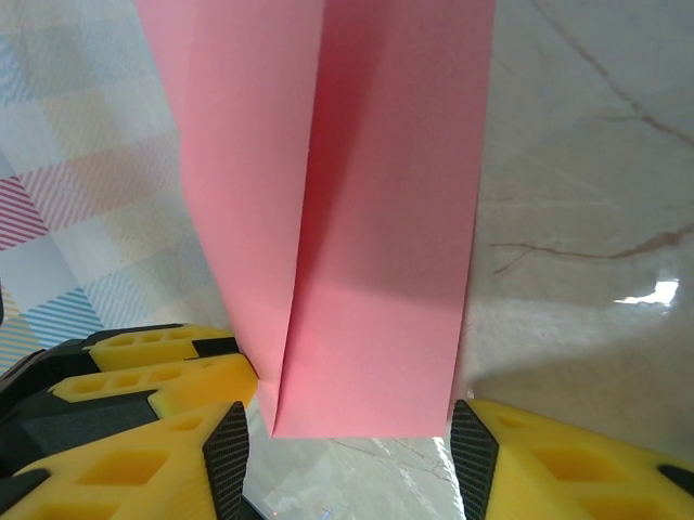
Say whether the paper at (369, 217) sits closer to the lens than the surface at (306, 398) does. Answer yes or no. yes
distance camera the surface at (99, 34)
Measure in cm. 14.7 cm
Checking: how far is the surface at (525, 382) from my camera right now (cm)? 7.9 cm
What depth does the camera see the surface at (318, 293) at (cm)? 11.3 cm
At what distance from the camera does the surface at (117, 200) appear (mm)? 229 mm
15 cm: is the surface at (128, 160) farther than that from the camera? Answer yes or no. yes
